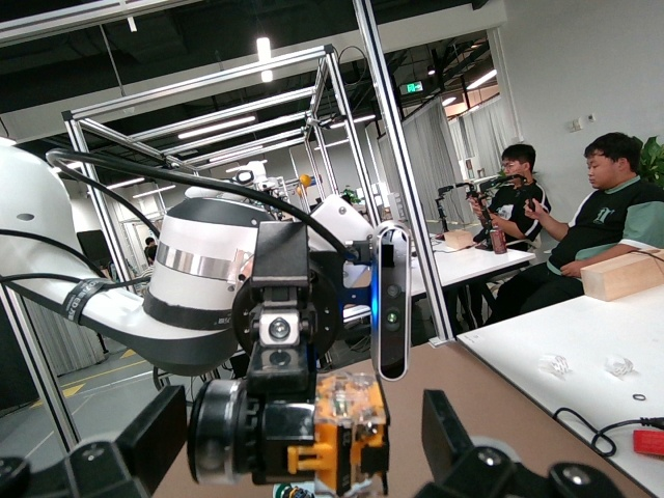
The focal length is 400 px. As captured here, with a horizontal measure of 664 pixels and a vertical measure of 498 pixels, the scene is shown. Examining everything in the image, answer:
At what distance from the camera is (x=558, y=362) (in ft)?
3.135

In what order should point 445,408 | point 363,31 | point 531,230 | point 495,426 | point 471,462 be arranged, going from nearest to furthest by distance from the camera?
1. point 471,462
2. point 445,408
3. point 495,426
4. point 363,31
5. point 531,230

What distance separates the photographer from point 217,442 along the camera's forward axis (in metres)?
0.163

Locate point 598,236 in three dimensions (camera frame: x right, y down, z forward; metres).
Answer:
(1.284, -0.072, 1.940)

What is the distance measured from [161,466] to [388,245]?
0.188 meters

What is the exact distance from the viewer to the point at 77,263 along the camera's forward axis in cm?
43.2

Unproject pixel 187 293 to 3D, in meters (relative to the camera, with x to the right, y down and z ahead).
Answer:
(-0.127, 0.037, 0.346)

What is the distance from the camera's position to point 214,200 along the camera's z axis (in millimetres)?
345

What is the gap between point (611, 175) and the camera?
1.978m

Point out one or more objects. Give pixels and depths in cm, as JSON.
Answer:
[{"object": "switch", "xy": [348, 431], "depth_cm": 15.9}]

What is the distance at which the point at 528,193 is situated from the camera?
8.630 feet

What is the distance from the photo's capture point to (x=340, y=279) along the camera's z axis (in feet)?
0.919

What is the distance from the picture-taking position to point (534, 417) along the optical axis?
794 millimetres

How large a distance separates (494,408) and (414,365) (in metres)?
0.314

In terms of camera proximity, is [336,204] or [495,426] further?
[495,426]

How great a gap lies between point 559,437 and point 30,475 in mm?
836

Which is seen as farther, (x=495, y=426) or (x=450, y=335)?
(x=450, y=335)

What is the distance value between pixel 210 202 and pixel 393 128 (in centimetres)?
92.4
